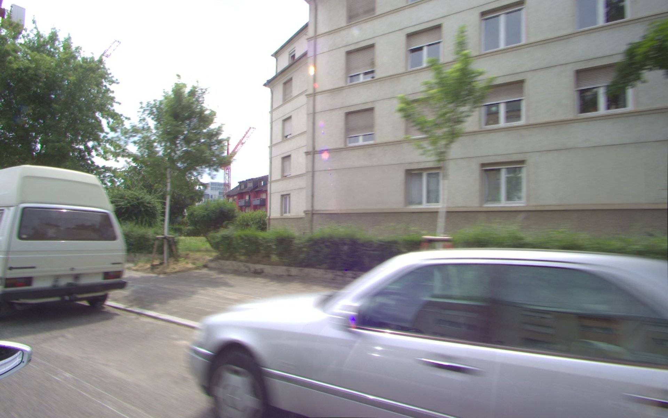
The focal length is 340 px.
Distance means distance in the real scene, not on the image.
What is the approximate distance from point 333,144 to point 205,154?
27.5 feet

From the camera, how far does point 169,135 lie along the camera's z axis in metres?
10.1

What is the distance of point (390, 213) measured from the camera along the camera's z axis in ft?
51.6

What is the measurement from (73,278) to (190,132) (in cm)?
559

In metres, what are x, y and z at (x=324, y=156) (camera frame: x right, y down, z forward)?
(-0.50, -2.94, 17.77)

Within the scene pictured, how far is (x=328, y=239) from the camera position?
30.0 feet

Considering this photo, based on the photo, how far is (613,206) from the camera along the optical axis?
1153cm

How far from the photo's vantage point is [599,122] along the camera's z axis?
38.9ft

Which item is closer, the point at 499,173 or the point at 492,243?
the point at 492,243

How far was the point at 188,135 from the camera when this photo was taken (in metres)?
11.2

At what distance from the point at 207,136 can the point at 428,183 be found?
935cm

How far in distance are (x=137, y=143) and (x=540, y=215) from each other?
14167 mm

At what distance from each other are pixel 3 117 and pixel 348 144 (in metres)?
15.3

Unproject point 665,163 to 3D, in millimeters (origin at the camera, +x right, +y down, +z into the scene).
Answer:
(10617, -1607, 10943)

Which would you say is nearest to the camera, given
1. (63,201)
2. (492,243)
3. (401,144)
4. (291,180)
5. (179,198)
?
(63,201)

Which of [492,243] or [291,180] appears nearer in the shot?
[492,243]

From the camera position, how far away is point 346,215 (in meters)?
16.9

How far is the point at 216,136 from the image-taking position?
39.1ft

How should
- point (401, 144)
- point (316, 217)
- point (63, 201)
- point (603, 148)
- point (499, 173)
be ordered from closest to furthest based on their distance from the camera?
point (63, 201) < point (603, 148) < point (499, 173) < point (401, 144) < point (316, 217)

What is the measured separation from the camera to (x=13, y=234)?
5135 millimetres

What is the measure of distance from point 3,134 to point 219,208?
10137mm

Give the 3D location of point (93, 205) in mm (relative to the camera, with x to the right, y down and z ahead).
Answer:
(-4424, -171, 6270)
